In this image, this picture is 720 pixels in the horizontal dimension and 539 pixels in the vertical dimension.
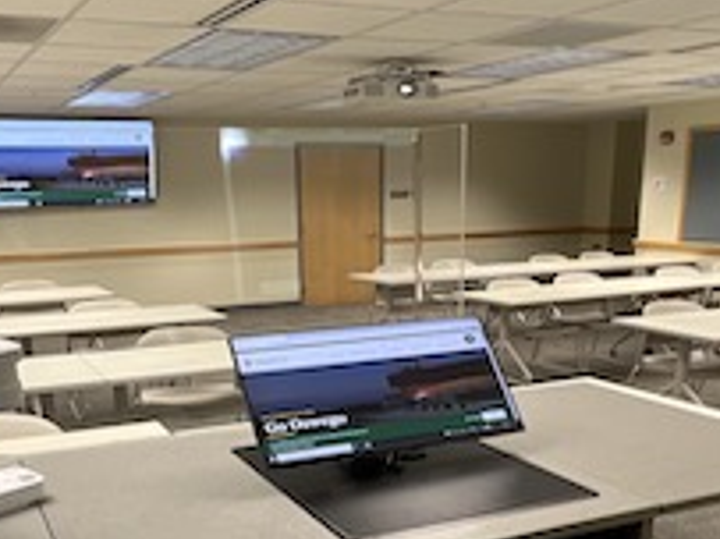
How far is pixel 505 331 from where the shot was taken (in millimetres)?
7012

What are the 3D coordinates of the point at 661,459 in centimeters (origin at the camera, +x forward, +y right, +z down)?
(171, 63, 42)

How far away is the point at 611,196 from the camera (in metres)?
11.3

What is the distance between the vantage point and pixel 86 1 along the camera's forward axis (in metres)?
3.22

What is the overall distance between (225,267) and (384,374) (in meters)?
7.44

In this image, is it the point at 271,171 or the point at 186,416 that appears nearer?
the point at 186,416

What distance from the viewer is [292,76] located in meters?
5.56

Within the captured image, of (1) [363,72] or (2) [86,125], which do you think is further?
(2) [86,125]

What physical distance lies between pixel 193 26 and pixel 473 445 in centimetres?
273

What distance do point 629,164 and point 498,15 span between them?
315 inches

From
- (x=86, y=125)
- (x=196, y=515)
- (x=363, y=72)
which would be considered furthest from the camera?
(x=86, y=125)

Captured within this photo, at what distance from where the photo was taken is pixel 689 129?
850cm

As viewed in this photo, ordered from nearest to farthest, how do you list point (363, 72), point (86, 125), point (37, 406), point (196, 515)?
point (196, 515) < point (37, 406) < point (363, 72) < point (86, 125)

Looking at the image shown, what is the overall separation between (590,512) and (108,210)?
7.39m

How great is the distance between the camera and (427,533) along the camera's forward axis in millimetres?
1357

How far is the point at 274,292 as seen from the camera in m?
9.28

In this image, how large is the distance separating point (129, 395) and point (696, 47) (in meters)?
3.84

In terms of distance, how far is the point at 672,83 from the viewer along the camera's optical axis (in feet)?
22.3

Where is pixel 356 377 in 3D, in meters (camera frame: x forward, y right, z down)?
(1.60, -0.02, 0.23)

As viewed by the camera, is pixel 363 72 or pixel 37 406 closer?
pixel 37 406

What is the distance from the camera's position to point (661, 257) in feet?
27.9

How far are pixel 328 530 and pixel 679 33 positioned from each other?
391cm

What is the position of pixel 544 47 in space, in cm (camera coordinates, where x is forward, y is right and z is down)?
(474, 101, -123)
